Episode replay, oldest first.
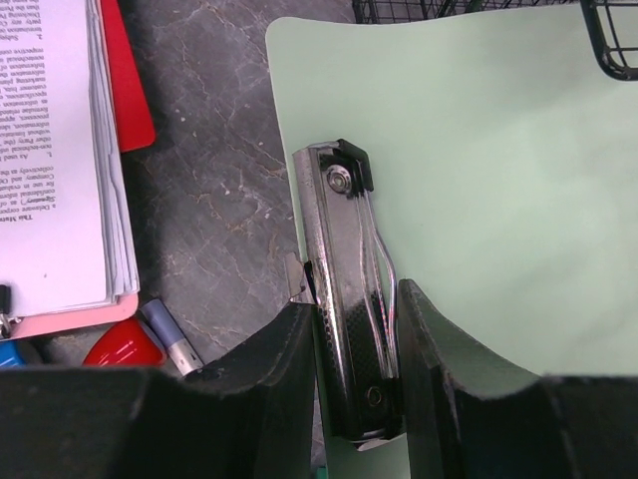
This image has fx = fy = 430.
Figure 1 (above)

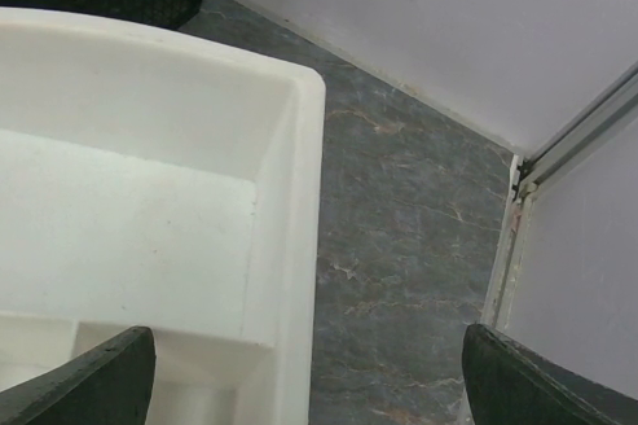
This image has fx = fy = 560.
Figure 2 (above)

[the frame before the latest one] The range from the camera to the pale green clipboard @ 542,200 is 16.6 cm.
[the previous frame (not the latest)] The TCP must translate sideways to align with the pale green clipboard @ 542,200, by 7.0 cm to the right.
